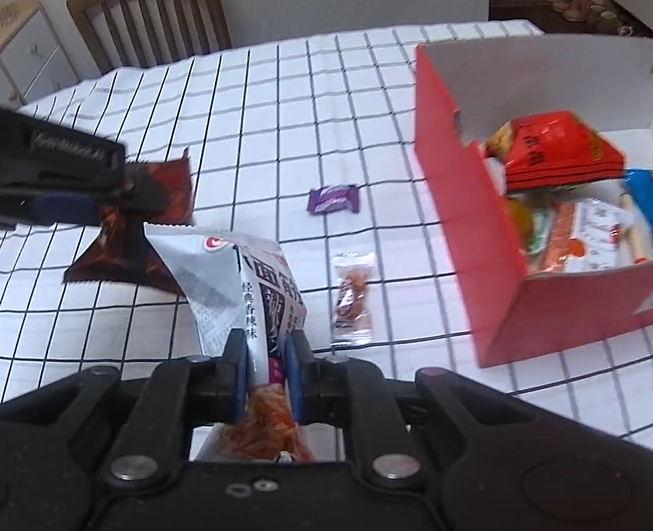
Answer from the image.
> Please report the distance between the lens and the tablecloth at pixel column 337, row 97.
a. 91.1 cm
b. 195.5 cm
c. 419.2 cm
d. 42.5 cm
d.
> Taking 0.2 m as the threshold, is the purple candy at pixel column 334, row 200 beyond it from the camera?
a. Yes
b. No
a.
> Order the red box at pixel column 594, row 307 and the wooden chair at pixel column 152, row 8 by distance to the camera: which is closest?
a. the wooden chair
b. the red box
b.
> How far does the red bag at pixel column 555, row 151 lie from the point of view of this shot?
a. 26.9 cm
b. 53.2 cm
a.
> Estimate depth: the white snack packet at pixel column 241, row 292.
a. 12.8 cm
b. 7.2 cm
a.
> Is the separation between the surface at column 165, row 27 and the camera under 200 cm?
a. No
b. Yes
b.
